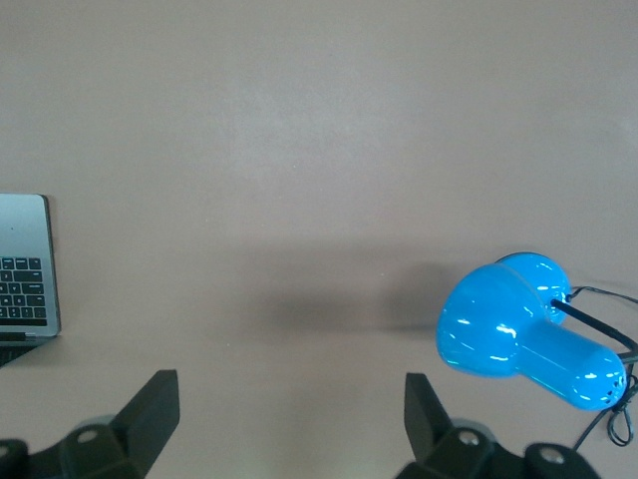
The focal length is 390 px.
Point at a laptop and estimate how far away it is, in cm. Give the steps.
Position in the image: (30, 313)
Edge pixels: (30, 195), (30, 350)
Span in pixels = 350 - 195 = 155 px
Real span ≈ 22.5 cm
Distance = focal length · real span / span in pixels = 390 · 22.5 / 155 = 56.6 cm
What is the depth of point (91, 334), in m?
0.58
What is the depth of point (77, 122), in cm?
53.0
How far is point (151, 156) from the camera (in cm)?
53.8
